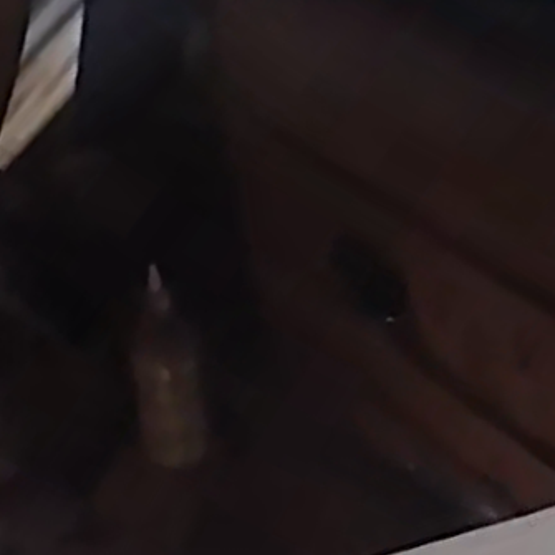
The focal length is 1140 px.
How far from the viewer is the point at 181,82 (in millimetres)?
1371

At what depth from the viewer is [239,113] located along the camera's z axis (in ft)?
4.218

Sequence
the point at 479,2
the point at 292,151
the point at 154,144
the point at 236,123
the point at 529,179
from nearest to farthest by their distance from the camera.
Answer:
the point at 479,2 → the point at 529,179 → the point at 292,151 → the point at 236,123 → the point at 154,144

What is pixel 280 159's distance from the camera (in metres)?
1.205

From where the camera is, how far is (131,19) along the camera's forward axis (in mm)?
1404

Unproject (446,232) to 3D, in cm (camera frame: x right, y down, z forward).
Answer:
(14.5, -3.8, 96.9)

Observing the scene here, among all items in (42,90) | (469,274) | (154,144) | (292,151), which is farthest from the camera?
(42,90)

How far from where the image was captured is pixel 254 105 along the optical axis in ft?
4.135

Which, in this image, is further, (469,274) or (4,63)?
(4,63)

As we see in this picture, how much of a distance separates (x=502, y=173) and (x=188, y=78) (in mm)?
573

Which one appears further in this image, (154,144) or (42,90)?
(42,90)

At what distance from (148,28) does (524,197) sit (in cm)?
66.2

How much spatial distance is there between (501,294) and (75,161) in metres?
0.787

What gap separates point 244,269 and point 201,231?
0.262ft

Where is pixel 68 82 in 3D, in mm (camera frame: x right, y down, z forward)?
(-288, -269, 1561)

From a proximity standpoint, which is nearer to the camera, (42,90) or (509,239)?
(509,239)

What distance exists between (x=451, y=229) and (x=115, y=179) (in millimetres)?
669

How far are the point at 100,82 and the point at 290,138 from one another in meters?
0.423

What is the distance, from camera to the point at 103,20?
145.1 centimetres

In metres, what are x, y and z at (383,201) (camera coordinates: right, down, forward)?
(0.100, -0.072, 1.064)

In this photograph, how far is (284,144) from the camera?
47.01 inches

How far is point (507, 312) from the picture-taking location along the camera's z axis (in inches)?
37.39

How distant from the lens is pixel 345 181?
3.676 ft
